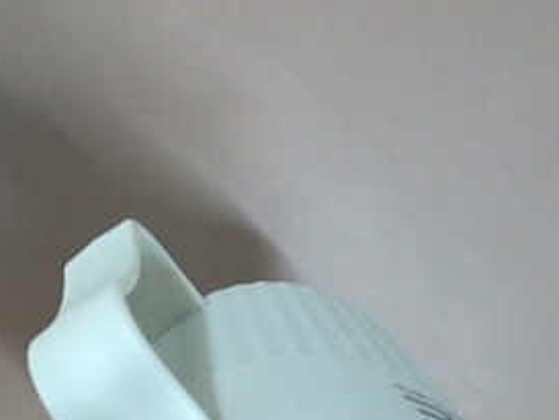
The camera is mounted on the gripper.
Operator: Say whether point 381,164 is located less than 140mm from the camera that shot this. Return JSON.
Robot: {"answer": false}
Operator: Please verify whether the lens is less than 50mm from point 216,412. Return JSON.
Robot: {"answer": false}
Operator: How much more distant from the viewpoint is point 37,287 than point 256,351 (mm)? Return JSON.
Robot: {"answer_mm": 117}
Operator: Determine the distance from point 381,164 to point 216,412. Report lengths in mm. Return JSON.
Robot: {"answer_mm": 162}
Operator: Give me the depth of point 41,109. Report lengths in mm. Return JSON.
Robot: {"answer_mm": 261}
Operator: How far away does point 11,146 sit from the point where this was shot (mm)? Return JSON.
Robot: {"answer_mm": 261}
